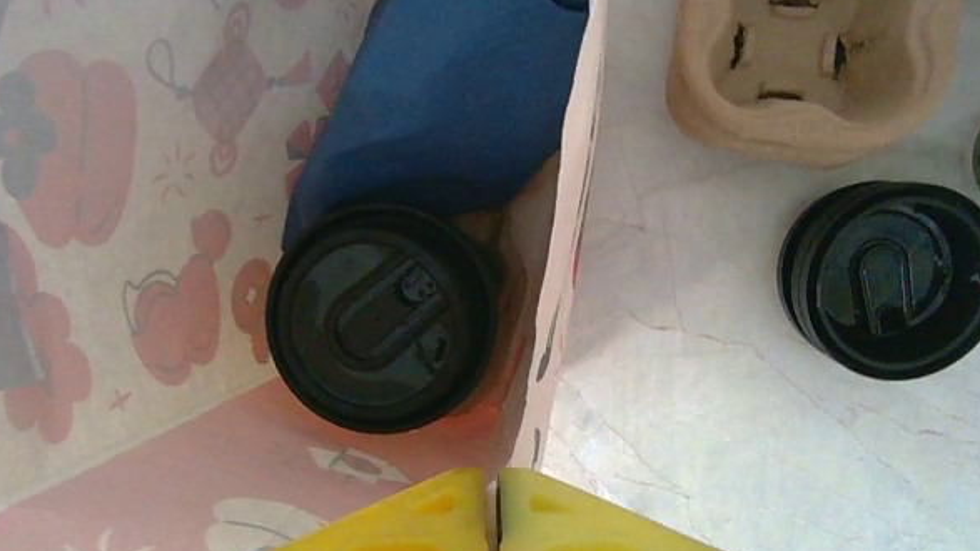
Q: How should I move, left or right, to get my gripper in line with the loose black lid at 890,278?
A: For the loose black lid at 890,278, it's right.
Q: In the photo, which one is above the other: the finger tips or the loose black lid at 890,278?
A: The loose black lid at 890,278 appears above the finger tips in the photo.
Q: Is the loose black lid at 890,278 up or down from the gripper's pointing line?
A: To aim directly at the loose black lid at 890,278, the end effector must shift, in its own frame, down.
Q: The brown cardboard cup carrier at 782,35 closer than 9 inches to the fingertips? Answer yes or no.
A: no
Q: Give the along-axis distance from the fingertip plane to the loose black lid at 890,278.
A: 0.206 metres more.
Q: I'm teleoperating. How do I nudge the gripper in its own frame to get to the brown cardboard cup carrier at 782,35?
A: Move 0.139 metres to the right, 0.030 metres up and 0.255 metres forward.
